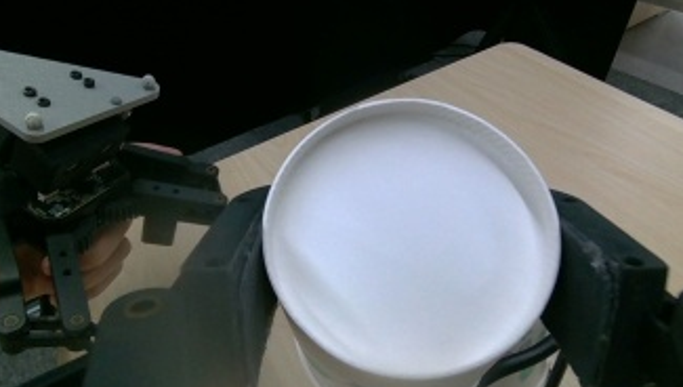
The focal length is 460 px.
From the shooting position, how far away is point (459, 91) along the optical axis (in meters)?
0.533

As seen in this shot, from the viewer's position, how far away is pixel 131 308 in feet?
0.224

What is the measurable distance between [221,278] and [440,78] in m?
0.533

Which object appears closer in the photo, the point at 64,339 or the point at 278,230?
the point at 278,230

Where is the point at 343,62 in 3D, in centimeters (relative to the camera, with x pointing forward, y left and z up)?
(106.7, -0.6, 30.7)

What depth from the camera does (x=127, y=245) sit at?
0.280 metres

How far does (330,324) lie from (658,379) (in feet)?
0.175

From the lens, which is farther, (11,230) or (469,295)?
(11,230)

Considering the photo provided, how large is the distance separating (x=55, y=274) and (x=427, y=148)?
0.182 m

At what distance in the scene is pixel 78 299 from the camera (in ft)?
0.643

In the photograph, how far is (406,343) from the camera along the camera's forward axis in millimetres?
77

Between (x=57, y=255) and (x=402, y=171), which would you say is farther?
(x=57, y=255)

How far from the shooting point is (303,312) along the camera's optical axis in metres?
0.079

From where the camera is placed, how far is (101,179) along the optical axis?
231 mm

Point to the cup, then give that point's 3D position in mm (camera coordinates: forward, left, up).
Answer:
[410,245], at (84, -13, -10)

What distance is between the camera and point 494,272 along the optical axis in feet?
0.268

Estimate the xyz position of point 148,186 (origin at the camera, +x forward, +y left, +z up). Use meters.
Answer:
(0.247, 0.103, 0.004)
